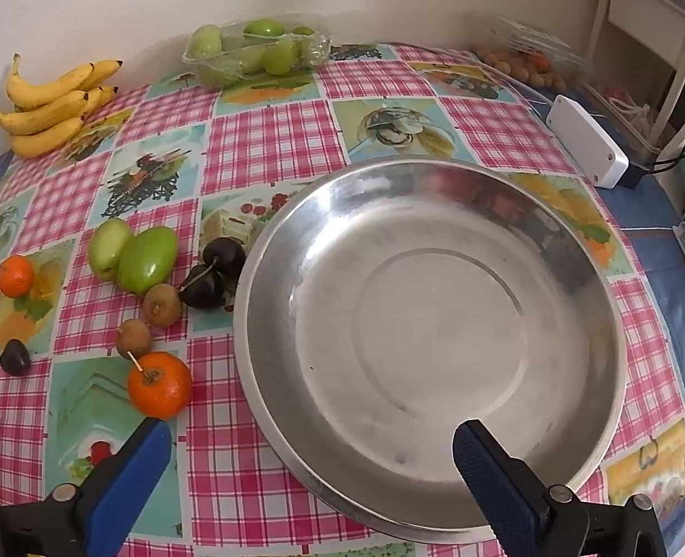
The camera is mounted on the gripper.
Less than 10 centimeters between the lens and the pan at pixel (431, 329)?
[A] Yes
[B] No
B
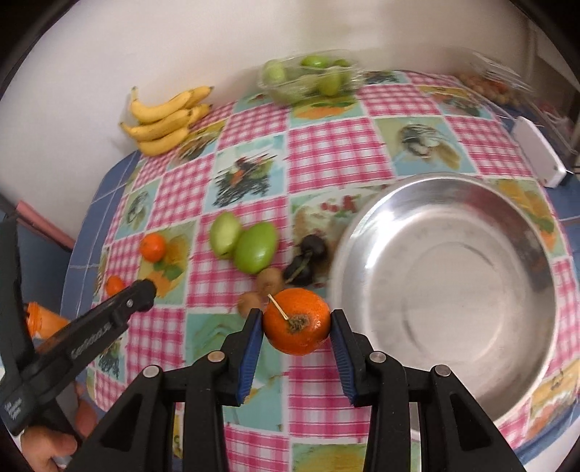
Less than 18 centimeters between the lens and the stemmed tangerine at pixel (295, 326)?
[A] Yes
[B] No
A
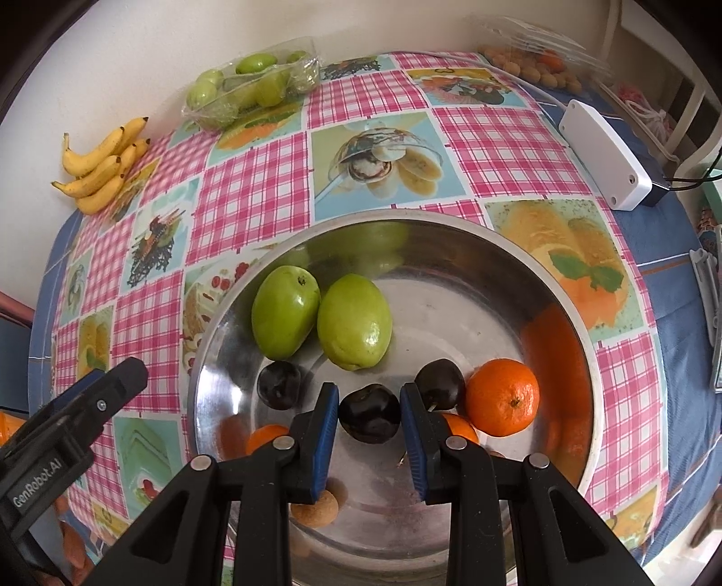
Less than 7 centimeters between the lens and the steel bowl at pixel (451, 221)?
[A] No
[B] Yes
A
